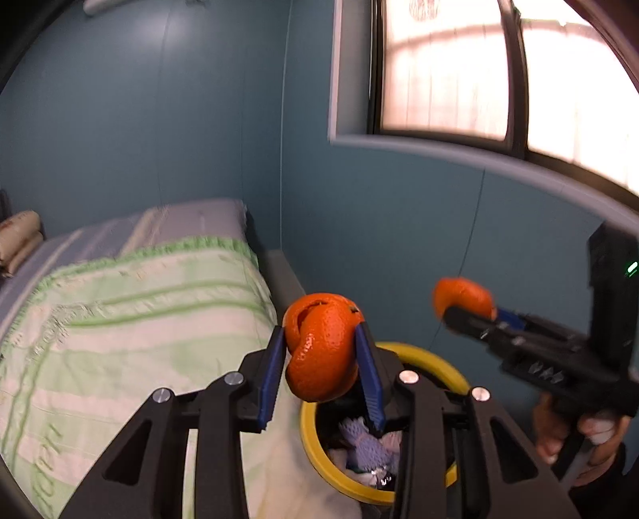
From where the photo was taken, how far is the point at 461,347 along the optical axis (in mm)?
435

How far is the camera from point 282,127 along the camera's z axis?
145.6 centimetres

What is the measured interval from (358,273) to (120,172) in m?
1.67

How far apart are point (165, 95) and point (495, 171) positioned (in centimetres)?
178.3

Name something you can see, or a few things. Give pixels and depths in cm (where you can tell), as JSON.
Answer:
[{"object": "yellow-rimmed trash bin", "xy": [431, 355]}, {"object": "window", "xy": [479, 68]}, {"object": "orange peel", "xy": [321, 351], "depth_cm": 10.5}, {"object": "green-striped white blanket", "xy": [131, 319], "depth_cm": 45.0}]

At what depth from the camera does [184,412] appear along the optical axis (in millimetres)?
63

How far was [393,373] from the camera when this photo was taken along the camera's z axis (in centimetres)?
8.2

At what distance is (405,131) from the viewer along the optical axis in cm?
70.3

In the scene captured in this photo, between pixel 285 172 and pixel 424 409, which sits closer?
pixel 424 409

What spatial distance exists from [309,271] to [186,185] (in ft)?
3.38

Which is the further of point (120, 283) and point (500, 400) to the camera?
point (120, 283)

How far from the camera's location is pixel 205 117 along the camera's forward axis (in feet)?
4.08

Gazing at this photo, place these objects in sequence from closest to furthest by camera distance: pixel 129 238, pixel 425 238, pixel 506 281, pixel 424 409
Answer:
pixel 424 409 → pixel 506 281 → pixel 425 238 → pixel 129 238

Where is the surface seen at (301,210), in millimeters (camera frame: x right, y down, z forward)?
(-103, -337, 1331)

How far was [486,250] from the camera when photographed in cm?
36.0

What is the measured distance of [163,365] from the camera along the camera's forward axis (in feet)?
1.18

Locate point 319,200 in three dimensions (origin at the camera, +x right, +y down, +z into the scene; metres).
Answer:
(-0.001, -0.315, 1.062)

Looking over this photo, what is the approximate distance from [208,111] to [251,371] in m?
1.72
